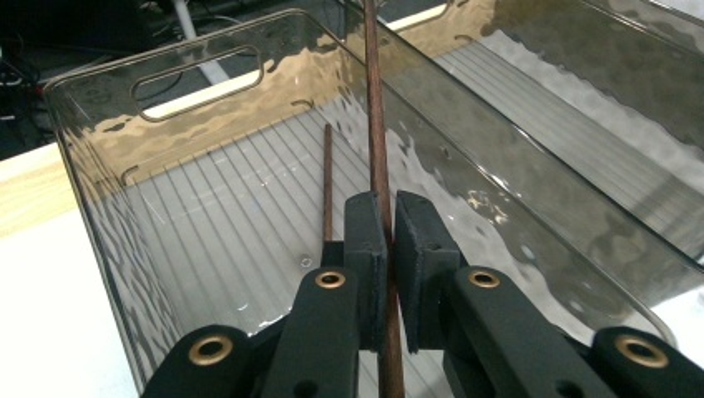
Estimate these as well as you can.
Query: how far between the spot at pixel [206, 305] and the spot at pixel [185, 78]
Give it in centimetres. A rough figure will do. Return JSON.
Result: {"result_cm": 14}
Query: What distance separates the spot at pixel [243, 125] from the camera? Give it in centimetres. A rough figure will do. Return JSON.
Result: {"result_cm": 27}
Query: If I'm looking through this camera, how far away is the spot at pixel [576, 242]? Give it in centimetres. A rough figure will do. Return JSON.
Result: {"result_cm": 18}
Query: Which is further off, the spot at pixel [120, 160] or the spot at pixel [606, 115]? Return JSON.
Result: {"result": "spot at pixel [606, 115]"}
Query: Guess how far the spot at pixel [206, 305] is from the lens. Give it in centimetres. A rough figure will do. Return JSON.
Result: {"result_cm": 20}
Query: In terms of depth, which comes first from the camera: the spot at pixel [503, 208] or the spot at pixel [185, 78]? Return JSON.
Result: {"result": "spot at pixel [503, 208]"}
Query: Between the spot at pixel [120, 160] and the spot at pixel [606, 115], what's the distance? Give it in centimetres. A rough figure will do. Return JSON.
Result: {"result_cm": 37}
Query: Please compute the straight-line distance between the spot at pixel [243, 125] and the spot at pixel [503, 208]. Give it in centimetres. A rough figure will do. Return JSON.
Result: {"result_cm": 19}
